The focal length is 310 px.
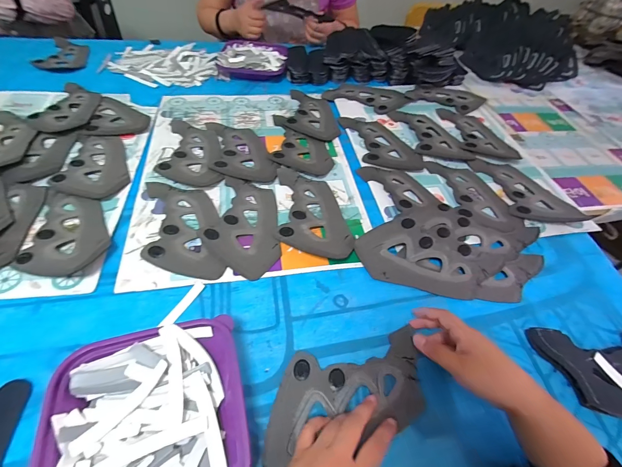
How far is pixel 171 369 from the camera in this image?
339mm

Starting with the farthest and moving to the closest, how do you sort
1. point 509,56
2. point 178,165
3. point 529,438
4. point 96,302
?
point 509,56 → point 178,165 → point 96,302 → point 529,438

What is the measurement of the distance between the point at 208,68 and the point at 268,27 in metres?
0.379

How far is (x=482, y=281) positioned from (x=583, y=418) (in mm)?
191

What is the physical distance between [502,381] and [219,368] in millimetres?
299

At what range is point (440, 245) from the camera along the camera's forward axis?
49.4 centimetres

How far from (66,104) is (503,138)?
1.020m

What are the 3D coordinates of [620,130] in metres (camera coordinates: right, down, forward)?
(0.858, -0.287, 0.859)

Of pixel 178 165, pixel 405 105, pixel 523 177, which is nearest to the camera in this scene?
pixel 178 165

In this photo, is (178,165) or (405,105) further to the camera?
(405,105)

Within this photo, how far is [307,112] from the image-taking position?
732mm

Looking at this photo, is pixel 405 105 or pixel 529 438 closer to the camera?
pixel 529 438

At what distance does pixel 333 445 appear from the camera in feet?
0.933

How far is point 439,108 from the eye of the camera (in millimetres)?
814

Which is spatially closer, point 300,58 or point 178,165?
point 178,165

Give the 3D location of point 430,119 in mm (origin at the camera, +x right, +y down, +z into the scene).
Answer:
(298, -284, 773)

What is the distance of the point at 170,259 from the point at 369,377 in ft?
1.047

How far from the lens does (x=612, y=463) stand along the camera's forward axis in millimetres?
283

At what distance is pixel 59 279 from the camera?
16.92 inches

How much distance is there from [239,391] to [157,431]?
0.285ft

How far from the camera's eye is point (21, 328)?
15.15 inches

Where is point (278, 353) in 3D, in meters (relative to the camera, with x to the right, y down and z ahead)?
(-0.041, 0.150, 0.388)

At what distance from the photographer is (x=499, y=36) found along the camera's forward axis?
1031mm
